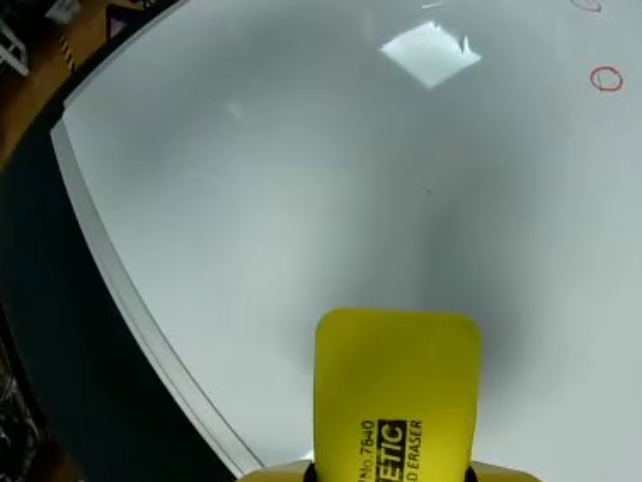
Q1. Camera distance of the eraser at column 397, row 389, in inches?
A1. 3.4 inches.

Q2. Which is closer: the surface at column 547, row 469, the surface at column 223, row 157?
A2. Looks like the surface at column 547, row 469.

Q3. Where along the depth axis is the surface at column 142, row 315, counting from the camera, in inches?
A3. 7.5 inches.

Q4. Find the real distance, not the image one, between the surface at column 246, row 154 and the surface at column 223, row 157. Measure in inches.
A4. Roughly 0.6 inches in a straight line.

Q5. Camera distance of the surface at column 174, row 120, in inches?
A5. Estimated at 8.9 inches.

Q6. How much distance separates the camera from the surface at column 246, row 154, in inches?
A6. About 8.1 inches from the camera.

